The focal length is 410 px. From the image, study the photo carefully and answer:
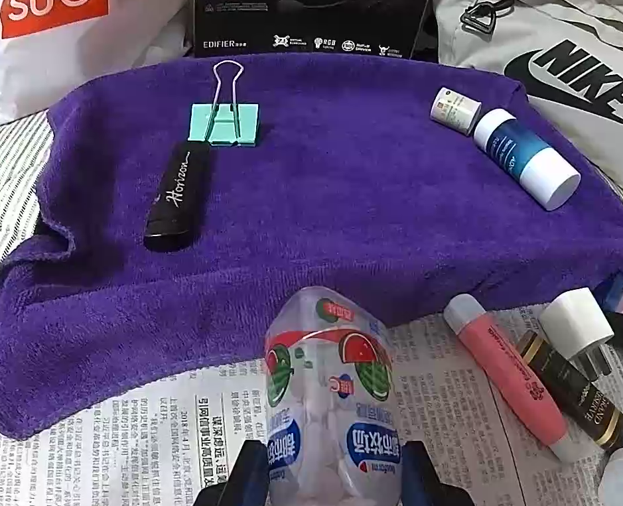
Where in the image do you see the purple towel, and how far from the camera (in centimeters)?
(339, 206), 21.6 centimeters

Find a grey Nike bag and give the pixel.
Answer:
(603,73)

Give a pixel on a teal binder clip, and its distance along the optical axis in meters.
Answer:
[223, 121], 0.240 meters

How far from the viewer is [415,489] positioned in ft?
0.275

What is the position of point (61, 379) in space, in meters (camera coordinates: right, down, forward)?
(-0.094, 0.041, 0.125)

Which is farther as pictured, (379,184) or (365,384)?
(379,184)

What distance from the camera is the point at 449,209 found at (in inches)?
8.89

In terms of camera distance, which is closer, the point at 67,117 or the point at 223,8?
the point at 67,117

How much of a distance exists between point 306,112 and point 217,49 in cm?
14.9

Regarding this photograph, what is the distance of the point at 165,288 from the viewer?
0.130 meters

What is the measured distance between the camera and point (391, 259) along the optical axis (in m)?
0.149

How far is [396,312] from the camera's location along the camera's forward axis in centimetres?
16.6

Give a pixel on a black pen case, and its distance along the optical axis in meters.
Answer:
(178, 195), 0.194 meters

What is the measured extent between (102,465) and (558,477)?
7.36 inches

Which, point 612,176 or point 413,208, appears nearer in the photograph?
point 413,208

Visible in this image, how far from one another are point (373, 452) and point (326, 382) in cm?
2.2

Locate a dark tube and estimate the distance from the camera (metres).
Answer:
[576, 398], 0.146 metres

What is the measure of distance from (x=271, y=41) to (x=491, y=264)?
0.307 meters

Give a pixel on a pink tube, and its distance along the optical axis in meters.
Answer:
(504, 375), 0.151 meters

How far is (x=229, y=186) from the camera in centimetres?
21.8

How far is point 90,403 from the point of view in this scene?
13.4 centimetres

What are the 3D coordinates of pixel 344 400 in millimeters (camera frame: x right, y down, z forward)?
(8, 37, 98)

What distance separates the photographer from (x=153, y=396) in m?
0.141
